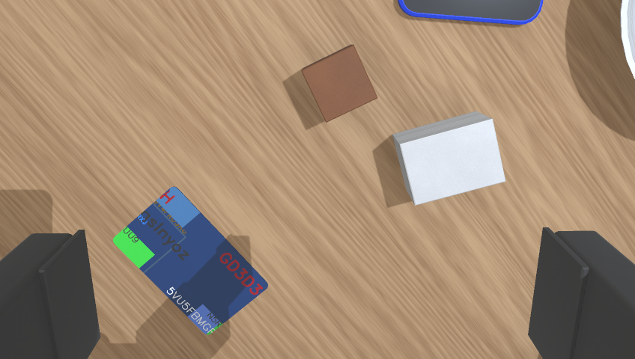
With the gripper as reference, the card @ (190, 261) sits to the left.
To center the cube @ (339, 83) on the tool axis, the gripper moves 1.3 centimetres to the right and 0.9 centimetres up.
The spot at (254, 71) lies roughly 22.6 centimetres from the fingertips.
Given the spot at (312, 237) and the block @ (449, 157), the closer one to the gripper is the block @ (449, 157).
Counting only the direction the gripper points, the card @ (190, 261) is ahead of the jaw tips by 21.4 centimetres.
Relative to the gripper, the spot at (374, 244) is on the right.
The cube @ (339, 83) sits 28.7 centimetres from the camera.
